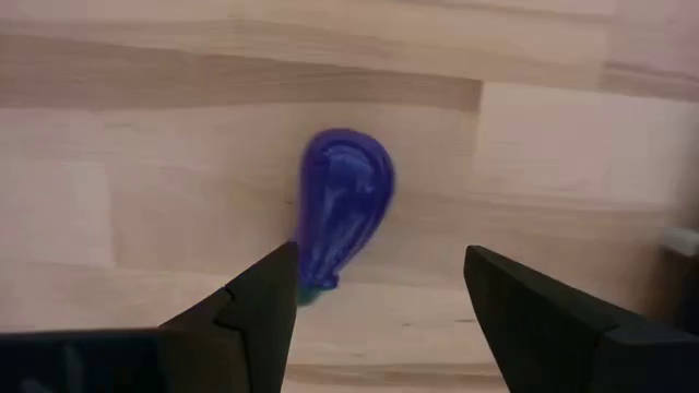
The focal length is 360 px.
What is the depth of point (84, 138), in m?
0.143
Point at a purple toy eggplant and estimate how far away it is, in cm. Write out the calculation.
Position in the image: (345, 191)
Edge pixels: (299, 214), (380, 220)
Size in pixels = √((380 − 299)² + (220 − 214)²) = 81 px
Real size ≈ 2.9 cm
Distance = focal length × real size ÷ size in pixels = 360 × 2.9 ÷ 81 = 12.9 cm
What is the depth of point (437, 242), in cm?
15.8
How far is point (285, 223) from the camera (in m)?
0.153
